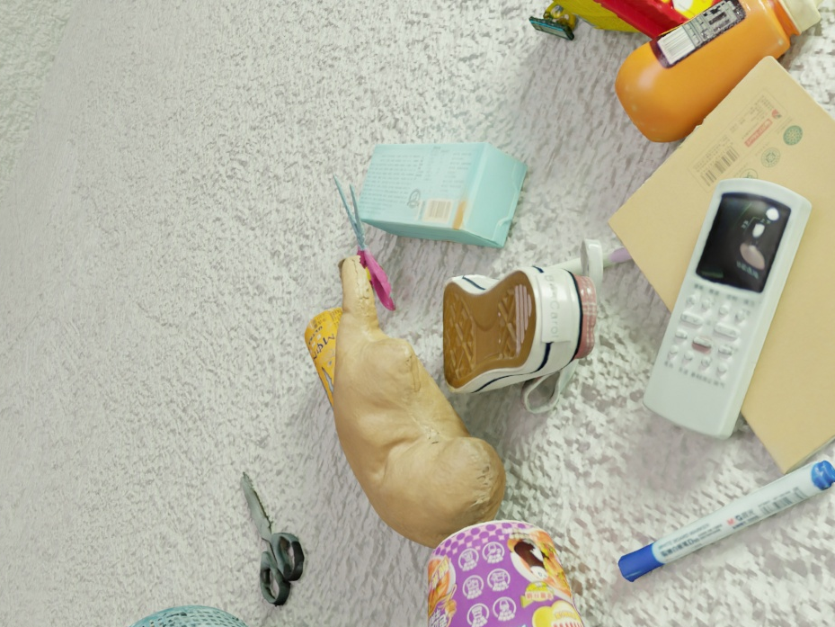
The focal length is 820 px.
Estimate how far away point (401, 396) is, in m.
0.56
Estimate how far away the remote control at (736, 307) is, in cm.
48.1
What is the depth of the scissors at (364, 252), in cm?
76.3
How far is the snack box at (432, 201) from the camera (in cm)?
72.1
